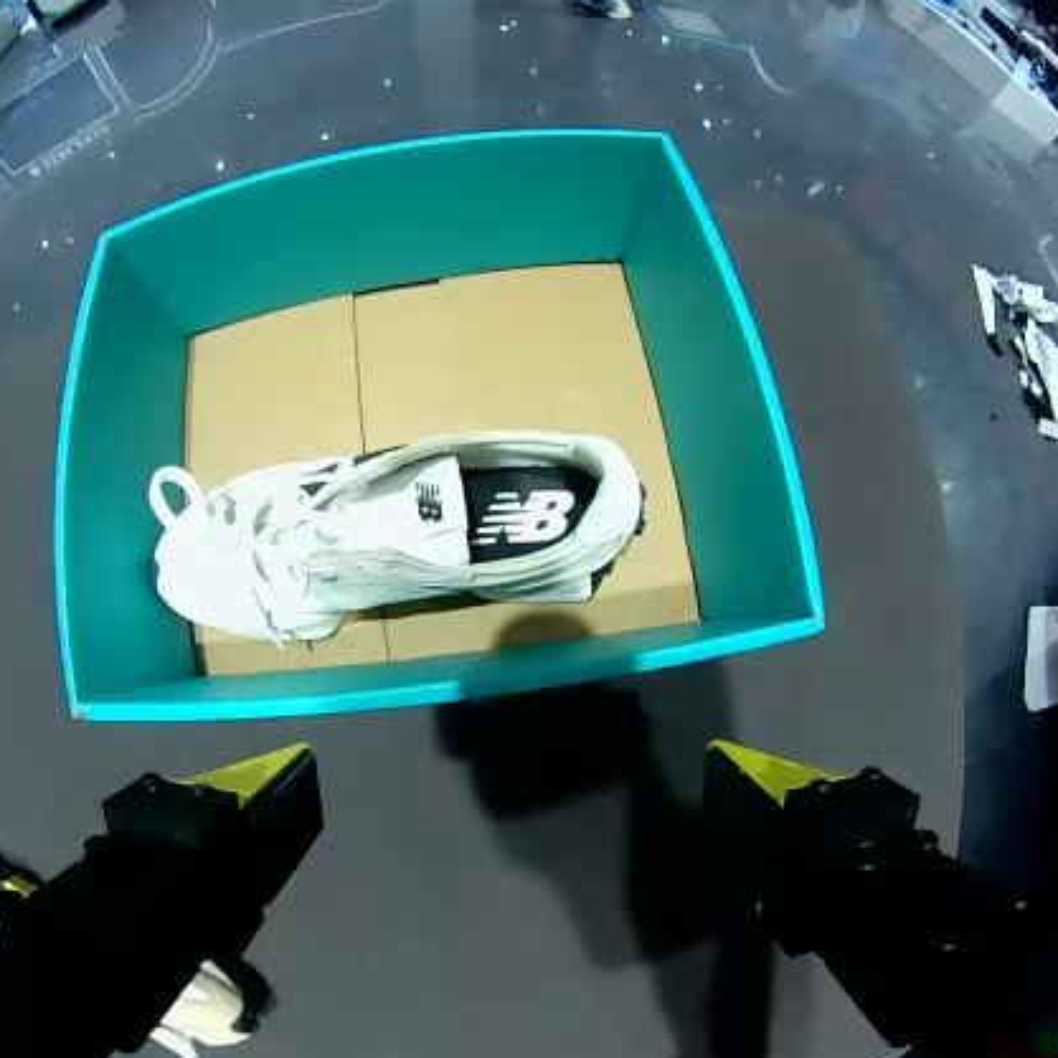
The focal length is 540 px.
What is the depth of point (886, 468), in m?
0.38
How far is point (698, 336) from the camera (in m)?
0.28
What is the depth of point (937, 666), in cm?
35.9
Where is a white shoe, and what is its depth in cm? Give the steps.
Position in the image: (399, 521)
Endpoints: (390, 451), (408, 605)
Size in pixels = √((408 - 390)² + (605 - 451)²) = 155 px
Real size ≈ 7.5 cm
Distance from the camera = focal length · real size / size in pixels = 540 · 7.5 / 155 = 26.1 cm
